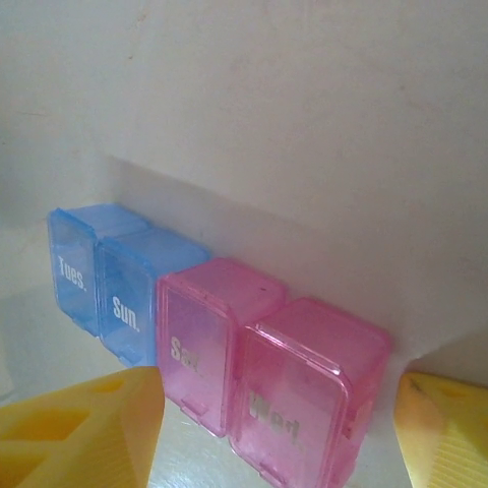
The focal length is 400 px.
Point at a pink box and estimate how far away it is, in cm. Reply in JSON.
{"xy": [311, 363], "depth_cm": 7.6}
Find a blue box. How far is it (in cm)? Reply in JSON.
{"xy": [134, 259], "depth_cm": 10.6}
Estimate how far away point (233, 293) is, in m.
0.094
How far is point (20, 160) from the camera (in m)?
0.188
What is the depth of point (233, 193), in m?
0.109
